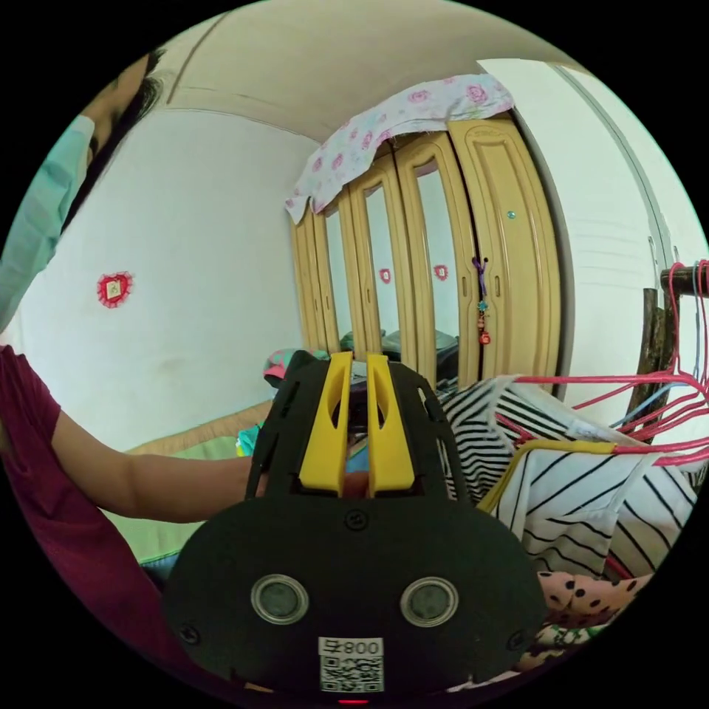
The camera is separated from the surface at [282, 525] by 42 mm.
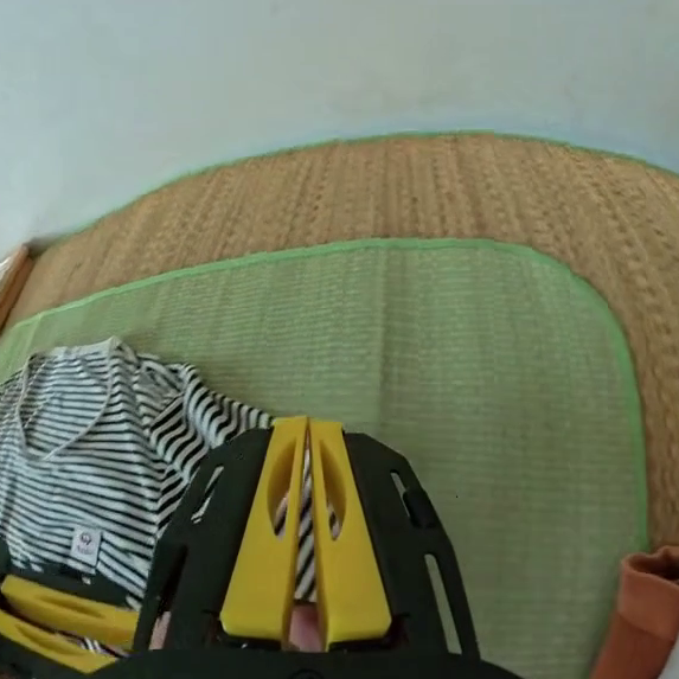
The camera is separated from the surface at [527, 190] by 419 mm.
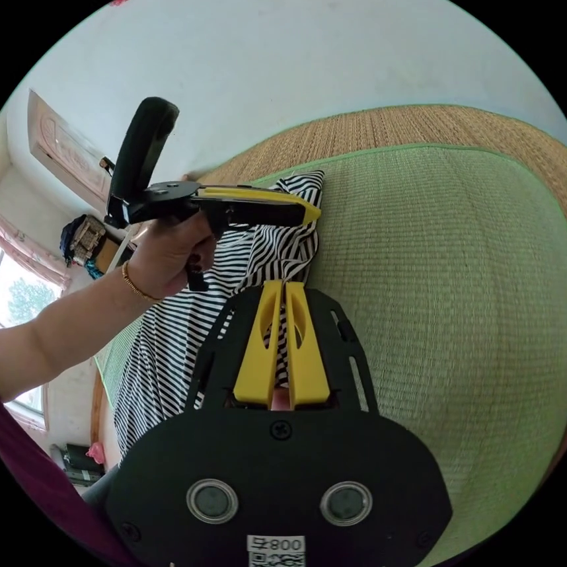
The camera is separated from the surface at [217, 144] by 673 mm.
